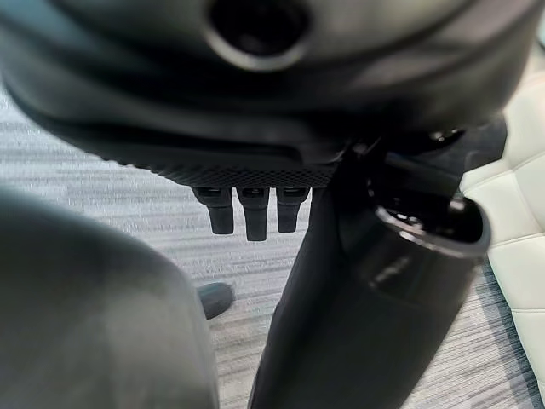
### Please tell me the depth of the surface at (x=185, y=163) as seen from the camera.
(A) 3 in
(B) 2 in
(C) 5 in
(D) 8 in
A

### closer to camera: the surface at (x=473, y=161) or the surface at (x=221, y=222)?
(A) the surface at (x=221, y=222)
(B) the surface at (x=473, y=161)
B

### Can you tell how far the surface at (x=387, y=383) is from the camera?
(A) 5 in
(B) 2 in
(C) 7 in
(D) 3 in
D

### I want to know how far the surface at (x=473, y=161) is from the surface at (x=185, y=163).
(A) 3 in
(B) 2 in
A

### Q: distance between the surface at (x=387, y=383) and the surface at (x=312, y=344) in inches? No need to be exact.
1 in

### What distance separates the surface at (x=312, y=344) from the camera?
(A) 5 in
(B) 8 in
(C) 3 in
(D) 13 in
C

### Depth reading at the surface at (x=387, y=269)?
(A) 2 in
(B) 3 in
B

